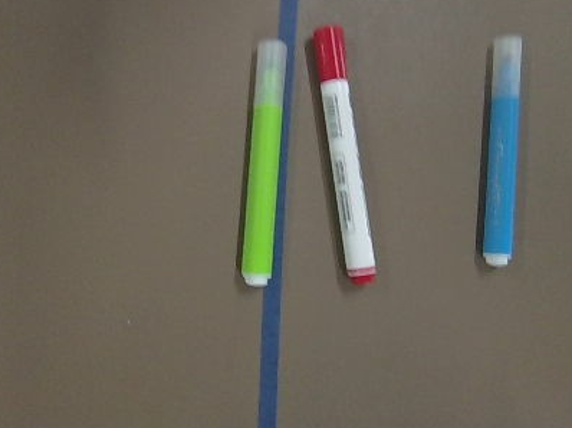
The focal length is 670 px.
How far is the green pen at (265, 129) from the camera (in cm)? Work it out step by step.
Physical size ~ 13.4 cm
Endpoints: (255, 286), (272, 40)
Apparent size = sqrt((272 - 255)**2 + (286 - 40)**2) = 247 px
Depth = focal length * physical size / apparent size = 670 * 13.4 / 247 = 36.3 cm
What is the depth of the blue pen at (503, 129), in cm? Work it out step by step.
Physical size ~ 13.1 cm
Endpoints: (496, 266), (508, 37)
Apparent size = sqrt((508 - 496)**2 + (266 - 37)**2) = 229 px
Depth = focal length * physical size / apparent size = 670 * 13.1 / 229 = 38.3 cm
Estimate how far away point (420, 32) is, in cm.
38.1
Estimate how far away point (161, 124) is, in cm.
35.6
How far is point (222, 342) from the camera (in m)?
0.359
